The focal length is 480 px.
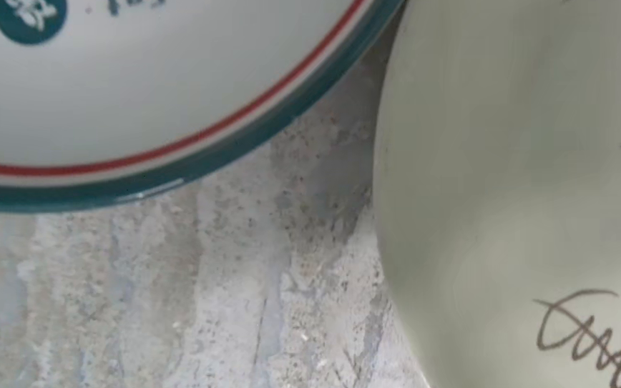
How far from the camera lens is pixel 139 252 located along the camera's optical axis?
147 mm

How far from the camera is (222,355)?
0.481 ft

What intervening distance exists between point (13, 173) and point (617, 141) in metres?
0.151

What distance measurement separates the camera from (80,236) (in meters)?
0.150

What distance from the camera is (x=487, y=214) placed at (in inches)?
4.79

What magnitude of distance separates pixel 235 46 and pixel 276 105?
23 millimetres

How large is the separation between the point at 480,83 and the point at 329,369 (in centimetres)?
8.6

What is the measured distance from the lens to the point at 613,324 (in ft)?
0.396

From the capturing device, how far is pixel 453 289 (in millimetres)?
119

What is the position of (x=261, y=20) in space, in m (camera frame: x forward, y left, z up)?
(0.124, 0.011, 0.040)

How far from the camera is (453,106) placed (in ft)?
0.382

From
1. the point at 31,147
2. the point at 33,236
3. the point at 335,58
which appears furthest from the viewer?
the point at 33,236

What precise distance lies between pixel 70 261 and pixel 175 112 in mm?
55

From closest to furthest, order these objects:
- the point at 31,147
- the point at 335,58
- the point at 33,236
the point at 335,58, the point at 31,147, the point at 33,236

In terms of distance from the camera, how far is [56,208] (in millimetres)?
123

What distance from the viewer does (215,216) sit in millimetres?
143

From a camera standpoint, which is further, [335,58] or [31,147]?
[31,147]

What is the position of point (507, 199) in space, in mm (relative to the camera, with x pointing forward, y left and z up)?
(122, -53, -1)

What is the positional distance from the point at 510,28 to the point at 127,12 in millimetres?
98

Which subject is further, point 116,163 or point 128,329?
point 128,329

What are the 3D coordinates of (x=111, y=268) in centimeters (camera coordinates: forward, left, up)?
(14.9, 5.3, -1.9)

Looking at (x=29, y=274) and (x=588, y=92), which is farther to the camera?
(x=29, y=274)
